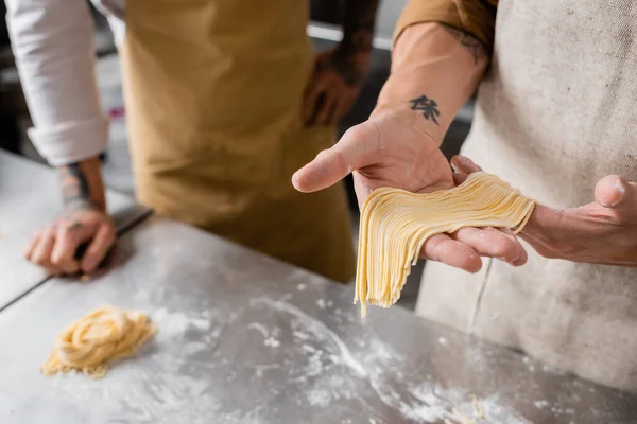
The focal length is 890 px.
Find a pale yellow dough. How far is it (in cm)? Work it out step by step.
Position in the image: (419, 223)
Opposite edges: (358, 263), (509, 187)
Apparent size = sqrt((509 - 358)**2 + (263 - 187)**2) = 169 px
Real size ~ 13.5 cm
Distance from the camera = focal length * real size / apparent size = 890 * 13.5 / 169 = 71.1 cm
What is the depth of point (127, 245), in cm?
100.9
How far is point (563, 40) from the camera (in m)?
0.751
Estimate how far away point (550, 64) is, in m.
0.767
